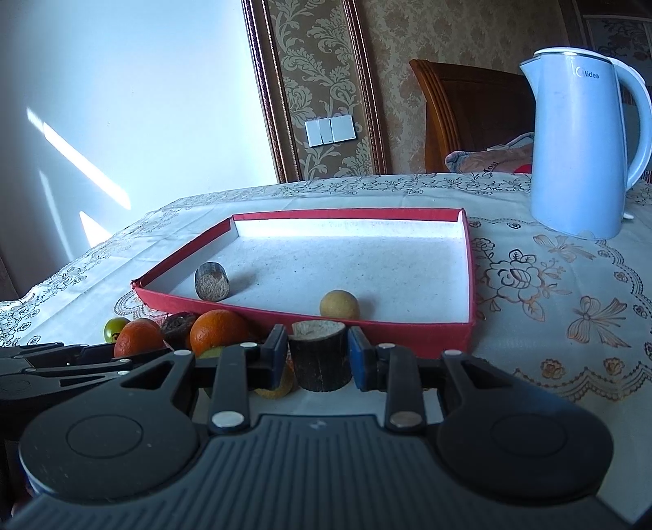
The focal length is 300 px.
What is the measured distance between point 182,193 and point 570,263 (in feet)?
3.458

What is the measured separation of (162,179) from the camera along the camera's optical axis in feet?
3.008

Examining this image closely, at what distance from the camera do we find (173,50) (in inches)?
29.72

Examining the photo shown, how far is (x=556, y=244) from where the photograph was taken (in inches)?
10.22

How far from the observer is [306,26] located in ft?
2.665

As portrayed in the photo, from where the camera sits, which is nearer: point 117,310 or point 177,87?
point 117,310

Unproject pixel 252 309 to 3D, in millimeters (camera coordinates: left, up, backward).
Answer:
(46, -36, -211)

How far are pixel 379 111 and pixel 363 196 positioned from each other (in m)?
0.705

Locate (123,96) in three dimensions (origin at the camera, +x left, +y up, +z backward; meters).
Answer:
(0.656, 0.549, -0.763)

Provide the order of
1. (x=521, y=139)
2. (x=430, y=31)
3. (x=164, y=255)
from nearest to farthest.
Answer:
(x=164, y=255)
(x=430, y=31)
(x=521, y=139)

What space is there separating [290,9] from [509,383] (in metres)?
1.135

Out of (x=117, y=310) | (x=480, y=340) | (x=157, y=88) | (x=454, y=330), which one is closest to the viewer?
(x=454, y=330)

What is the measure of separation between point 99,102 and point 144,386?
112.3 cm

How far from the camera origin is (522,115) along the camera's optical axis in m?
1.201

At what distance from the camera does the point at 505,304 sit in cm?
20.8

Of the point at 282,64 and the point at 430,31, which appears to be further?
the point at 430,31

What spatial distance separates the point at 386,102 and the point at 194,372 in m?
1.217

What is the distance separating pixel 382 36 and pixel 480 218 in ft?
3.354

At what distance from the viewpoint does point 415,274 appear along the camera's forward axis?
0.270 meters

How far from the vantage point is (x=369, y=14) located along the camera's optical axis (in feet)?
2.945

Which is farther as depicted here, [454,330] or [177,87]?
[177,87]

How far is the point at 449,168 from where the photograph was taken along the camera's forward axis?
41.10 inches

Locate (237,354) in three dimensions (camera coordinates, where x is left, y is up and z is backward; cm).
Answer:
(2.4, -2.9, -8.7)
